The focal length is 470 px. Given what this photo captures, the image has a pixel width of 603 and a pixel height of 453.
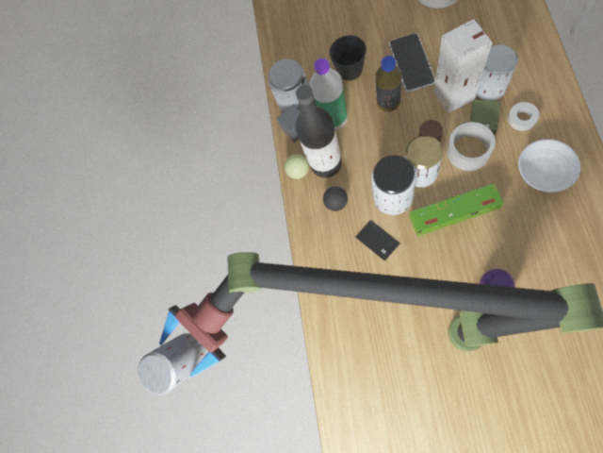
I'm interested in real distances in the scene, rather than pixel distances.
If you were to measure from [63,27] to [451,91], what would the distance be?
6.574 feet

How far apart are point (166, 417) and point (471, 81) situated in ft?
4.637

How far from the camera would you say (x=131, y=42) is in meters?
2.125

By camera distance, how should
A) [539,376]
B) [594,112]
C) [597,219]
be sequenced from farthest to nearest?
[594,112]
[597,219]
[539,376]

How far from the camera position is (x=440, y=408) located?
0.918 meters

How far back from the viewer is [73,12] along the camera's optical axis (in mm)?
2243

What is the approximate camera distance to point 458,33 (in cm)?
91.5

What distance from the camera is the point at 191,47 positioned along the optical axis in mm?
2056

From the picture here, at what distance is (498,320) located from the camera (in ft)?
2.425

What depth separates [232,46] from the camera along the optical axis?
6.620 ft

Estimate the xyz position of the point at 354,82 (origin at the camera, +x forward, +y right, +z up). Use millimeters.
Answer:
(1159, 131, 355)

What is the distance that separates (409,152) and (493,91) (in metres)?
0.262

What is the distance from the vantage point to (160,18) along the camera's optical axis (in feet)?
7.007

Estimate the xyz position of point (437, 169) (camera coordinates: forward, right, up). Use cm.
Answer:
(98.7, 28.6, 12.0)

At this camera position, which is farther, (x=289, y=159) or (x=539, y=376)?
(x=289, y=159)

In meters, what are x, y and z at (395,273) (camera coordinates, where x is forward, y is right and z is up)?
(1.008, 0.201, -0.100)

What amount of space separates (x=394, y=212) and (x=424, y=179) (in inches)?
3.74

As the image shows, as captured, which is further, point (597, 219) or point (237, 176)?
point (237, 176)

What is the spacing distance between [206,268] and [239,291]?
1015 mm

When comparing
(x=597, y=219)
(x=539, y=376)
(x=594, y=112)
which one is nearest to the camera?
(x=539, y=376)

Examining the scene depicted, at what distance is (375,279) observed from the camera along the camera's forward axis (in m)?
0.700

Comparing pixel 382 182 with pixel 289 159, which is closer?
pixel 382 182

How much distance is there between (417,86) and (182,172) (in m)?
1.083
